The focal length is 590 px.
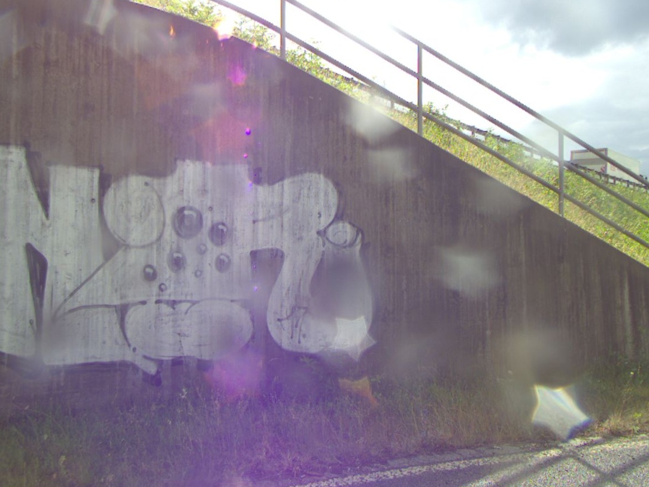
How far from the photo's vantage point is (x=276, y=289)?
623 centimetres

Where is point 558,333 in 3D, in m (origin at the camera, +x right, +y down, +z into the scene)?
(2.92, 1.10, 7.90)

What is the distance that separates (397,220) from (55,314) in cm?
389

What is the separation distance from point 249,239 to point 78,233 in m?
1.75

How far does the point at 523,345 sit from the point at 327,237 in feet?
9.62

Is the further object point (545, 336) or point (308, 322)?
point (545, 336)

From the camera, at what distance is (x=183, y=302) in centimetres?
568

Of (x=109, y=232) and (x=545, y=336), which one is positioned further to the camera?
(x=545, y=336)

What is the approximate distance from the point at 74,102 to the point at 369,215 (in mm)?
3373

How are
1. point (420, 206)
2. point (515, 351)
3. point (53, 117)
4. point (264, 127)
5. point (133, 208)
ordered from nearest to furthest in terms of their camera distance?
point (53, 117)
point (133, 208)
point (264, 127)
point (420, 206)
point (515, 351)

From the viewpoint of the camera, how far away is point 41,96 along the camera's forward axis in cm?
504

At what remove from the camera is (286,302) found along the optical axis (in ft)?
20.6

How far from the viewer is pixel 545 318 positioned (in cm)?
784

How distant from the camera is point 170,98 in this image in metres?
5.71

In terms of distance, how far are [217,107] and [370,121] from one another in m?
1.88

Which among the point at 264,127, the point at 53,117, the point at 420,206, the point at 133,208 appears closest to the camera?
the point at 53,117

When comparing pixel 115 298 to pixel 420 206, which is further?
pixel 420 206

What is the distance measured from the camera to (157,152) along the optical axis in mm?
5609

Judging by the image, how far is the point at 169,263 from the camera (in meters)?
5.62

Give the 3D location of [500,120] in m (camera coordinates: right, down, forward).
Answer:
(2.23, -1.52, 7.90)

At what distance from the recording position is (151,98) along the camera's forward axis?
18.2 ft

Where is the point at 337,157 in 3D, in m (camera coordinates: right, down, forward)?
(0.13, -0.93, 6.65)

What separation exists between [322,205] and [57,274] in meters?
2.87
